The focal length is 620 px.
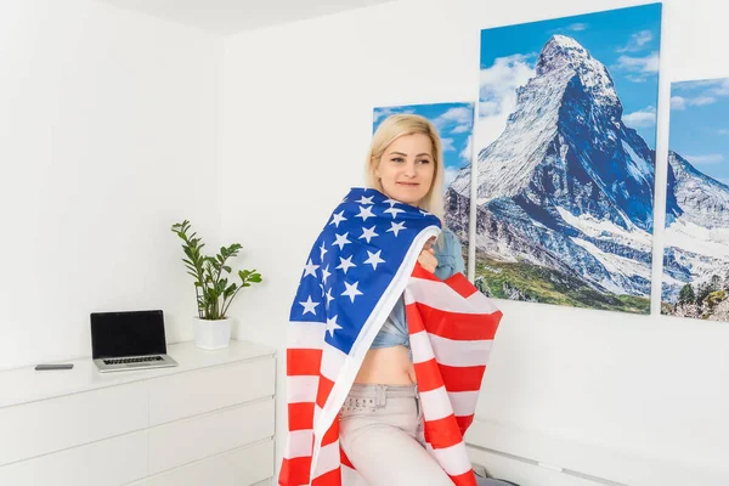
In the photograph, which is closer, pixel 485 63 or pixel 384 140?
pixel 384 140

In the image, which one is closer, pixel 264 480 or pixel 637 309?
pixel 637 309

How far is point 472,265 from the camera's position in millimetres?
2570

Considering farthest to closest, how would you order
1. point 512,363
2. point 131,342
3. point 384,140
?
point 131,342 > point 512,363 > point 384,140

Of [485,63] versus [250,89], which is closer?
[485,63]

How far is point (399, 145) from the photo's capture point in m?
1.97

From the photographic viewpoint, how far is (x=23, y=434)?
2322 millimetres

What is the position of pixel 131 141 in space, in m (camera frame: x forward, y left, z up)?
(3.10, 1.17, 0.51)

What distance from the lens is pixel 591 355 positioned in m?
2.31

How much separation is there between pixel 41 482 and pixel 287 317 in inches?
51.6

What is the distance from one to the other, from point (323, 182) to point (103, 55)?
1217mm

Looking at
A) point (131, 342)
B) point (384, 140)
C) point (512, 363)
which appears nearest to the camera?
point (384, 140)

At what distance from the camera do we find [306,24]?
124 inches

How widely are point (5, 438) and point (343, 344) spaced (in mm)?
1433

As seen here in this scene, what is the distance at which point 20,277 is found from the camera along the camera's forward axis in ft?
8.82

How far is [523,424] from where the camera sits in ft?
8.13

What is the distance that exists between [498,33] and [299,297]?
134 cm

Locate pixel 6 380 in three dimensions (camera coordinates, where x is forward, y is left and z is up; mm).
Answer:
(2512, 1460, -563)

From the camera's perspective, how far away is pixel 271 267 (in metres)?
3.33

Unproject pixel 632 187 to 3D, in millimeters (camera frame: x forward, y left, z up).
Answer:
(2184, -950, 196)

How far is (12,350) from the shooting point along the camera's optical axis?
2.68 meters

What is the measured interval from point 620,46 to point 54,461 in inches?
104

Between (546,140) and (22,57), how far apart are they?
2.24m
